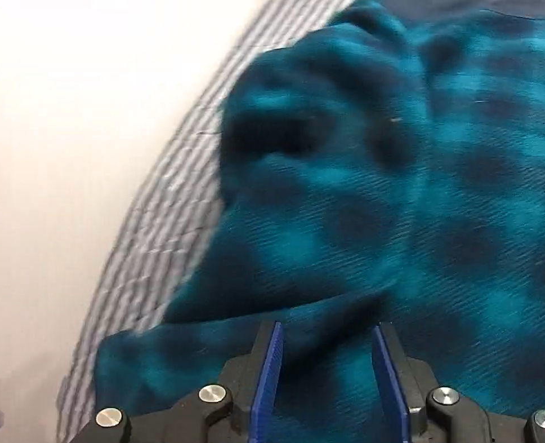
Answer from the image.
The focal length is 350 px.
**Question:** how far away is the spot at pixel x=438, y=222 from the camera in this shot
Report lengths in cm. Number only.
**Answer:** 14.5

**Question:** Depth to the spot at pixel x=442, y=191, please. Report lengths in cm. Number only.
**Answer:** 15.0

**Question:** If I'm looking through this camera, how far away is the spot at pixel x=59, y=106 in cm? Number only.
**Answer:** 33.7

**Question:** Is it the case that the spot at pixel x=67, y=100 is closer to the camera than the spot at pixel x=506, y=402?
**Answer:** Nope

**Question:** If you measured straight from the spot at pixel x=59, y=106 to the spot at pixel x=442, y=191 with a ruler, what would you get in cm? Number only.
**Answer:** 40.4

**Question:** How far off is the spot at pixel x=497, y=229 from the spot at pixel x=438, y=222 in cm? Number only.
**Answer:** 2.8

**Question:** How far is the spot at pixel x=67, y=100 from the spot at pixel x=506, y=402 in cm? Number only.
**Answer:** 46.7

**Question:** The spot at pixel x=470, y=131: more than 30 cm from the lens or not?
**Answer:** Nope

